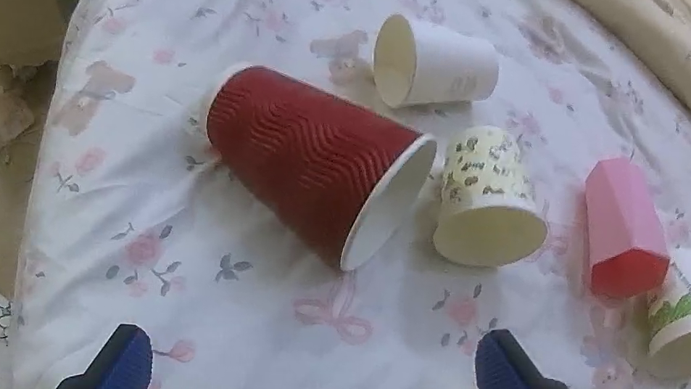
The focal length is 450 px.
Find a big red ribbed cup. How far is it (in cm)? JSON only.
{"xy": [310, 160], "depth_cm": 22.4}
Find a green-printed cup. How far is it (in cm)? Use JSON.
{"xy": [684, 320], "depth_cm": 22.0}
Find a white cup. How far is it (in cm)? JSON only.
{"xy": [437, 62], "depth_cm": 29.2}
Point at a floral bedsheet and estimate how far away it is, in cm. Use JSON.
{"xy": [238, 363], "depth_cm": 22.3}
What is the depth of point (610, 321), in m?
0.272
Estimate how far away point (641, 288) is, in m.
0.264
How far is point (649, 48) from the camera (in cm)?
39.8
